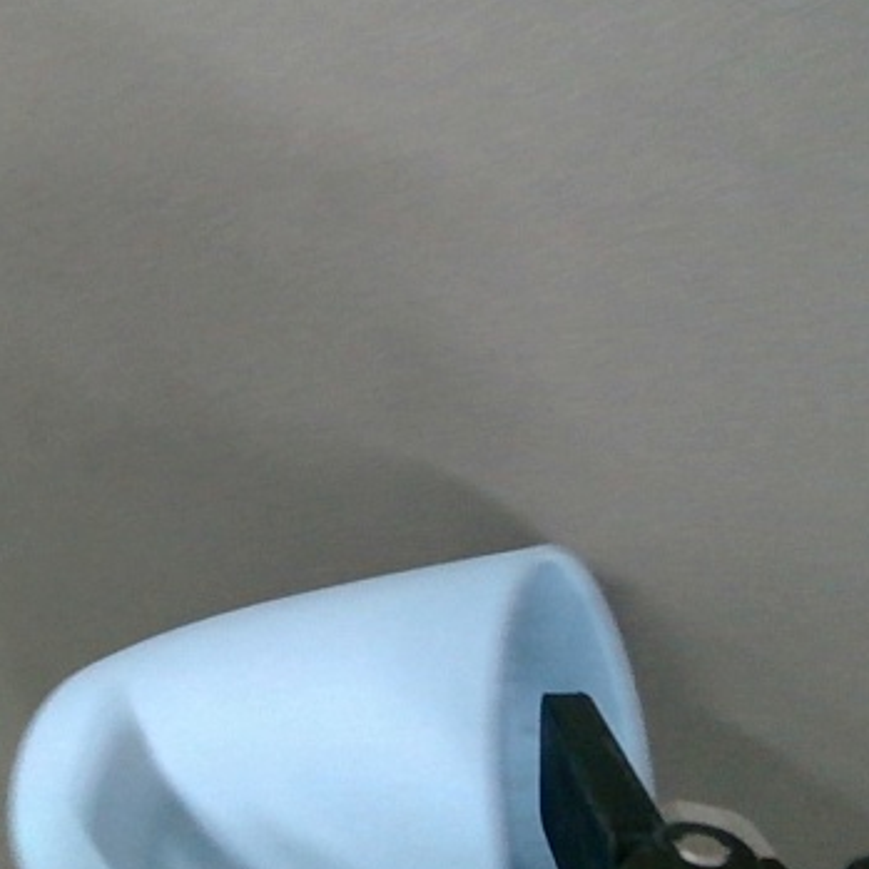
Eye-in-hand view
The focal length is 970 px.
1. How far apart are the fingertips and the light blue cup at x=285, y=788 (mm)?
20 millimetres
